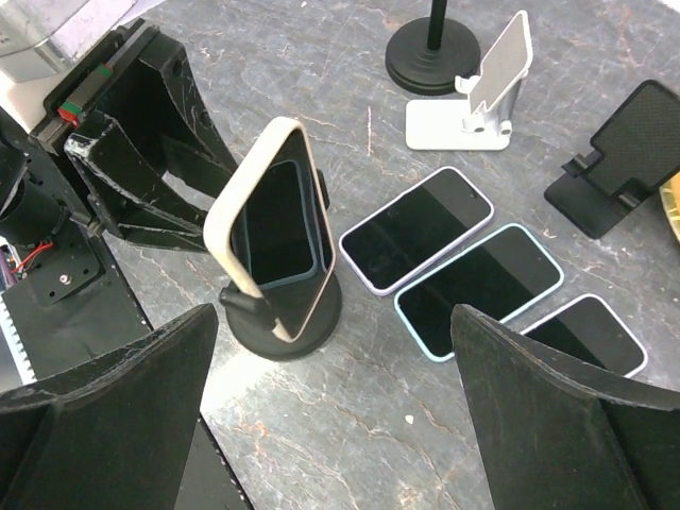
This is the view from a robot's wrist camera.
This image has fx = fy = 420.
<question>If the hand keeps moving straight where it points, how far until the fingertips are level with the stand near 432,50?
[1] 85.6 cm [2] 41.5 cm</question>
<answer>2</answer>
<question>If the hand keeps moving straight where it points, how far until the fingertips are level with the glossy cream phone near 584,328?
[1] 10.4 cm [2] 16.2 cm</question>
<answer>1</answer>
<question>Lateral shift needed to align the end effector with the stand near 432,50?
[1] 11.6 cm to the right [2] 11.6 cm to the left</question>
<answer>1</answer>
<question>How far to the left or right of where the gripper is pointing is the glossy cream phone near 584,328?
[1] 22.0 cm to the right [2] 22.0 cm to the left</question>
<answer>1</answer>
